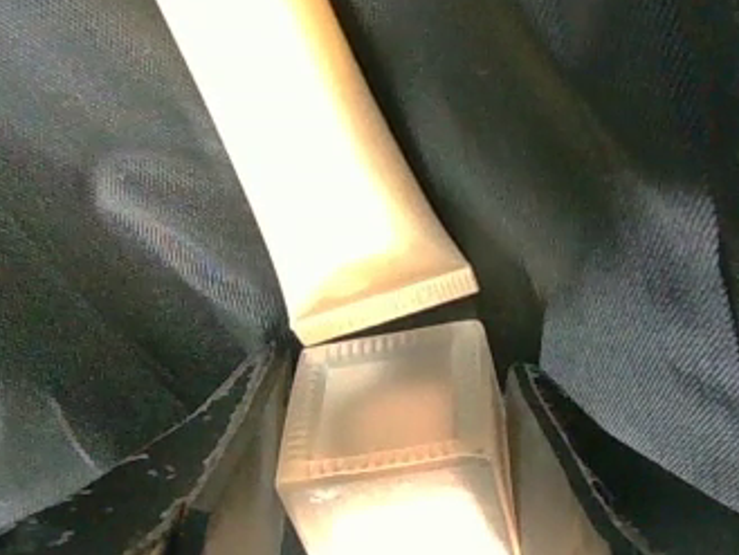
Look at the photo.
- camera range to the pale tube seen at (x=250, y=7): 4.5 inches.
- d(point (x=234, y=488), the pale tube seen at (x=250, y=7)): 2.4 inches.
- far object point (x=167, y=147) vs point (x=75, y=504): Point (x=167, y=147).
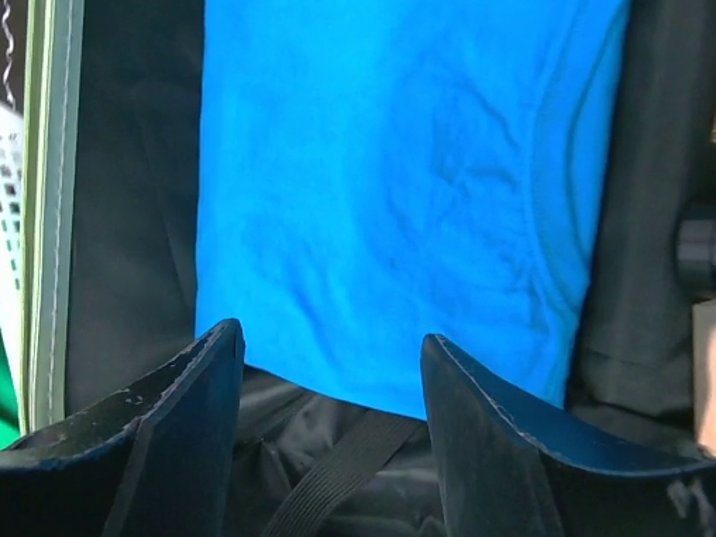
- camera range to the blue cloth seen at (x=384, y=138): 10.7 inches.
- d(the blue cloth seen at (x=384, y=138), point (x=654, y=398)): 6.8 inches.
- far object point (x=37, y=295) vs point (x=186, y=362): Point (x=37, y=295).
